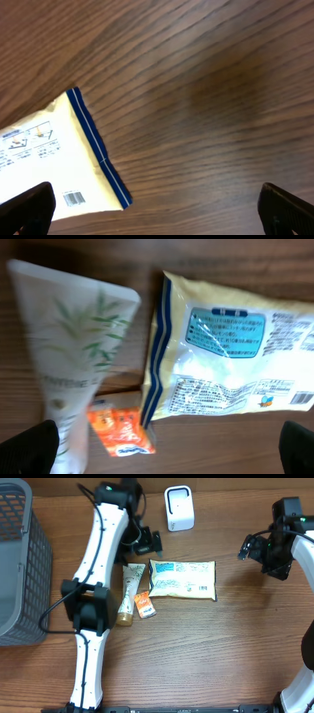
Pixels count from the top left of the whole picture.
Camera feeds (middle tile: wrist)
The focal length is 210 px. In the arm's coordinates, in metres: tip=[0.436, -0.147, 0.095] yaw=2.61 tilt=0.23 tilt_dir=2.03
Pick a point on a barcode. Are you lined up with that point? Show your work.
Barcode: at (305, 398)
Spot straight below the gripper: (140, 331)
Gap right in the image ≈ 0.169 m
Gap up in the image ≈ -0.079 m
Image right, in the arm's axes = (cos(yaw), sin(yaw)) = (cos(2.61), sin(2.61)) = (-0.862, 0.507)
Image up, in the arm's axes = (-sin(yaw), cos(yaw)) = (-0.507, -0.862)
Move = gap right * image right + gap up * image up = 0.169 * (-0.862, 0.507) + (-0.079) * (-0.507, -0.862) = (-0.106, 0.154) m
New position = tip + move = (0.436, -0.147) + (-0.106, 0.154) = (0.330, 0.007) m
Distance to move = sqrt((-0.106)^2 + 0.154^2) = 0.187 m
Lined up (within 0.02 m)? 0.187 >= 0.02, so no
